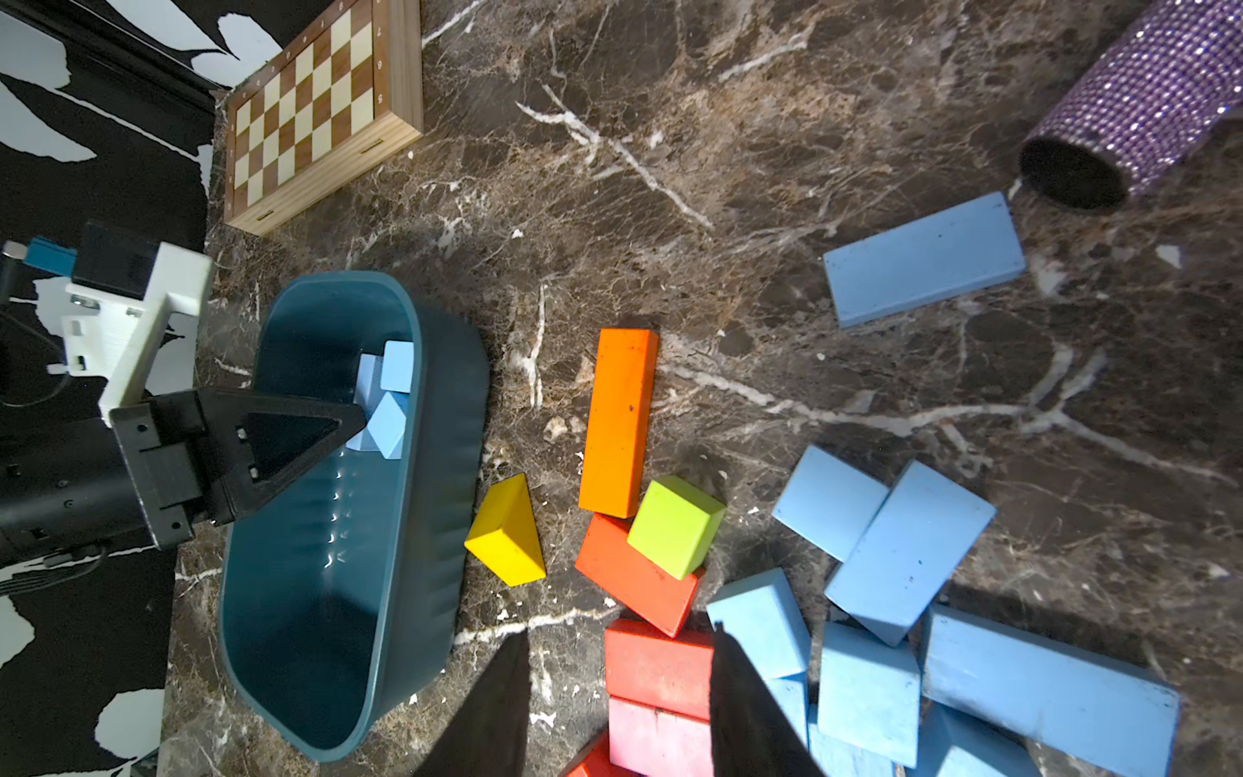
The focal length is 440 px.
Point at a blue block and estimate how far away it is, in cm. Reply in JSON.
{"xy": [955, 252], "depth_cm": 16.4}
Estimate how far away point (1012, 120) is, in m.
0.171
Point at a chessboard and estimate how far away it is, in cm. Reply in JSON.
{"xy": [325, 111], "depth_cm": 34.4}
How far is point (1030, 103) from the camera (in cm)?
16.9
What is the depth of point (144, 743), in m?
0.483
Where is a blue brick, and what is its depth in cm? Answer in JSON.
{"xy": [1068, 697], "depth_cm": 13.9}
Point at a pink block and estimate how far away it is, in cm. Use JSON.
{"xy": [658, 743], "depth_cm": 19.8}
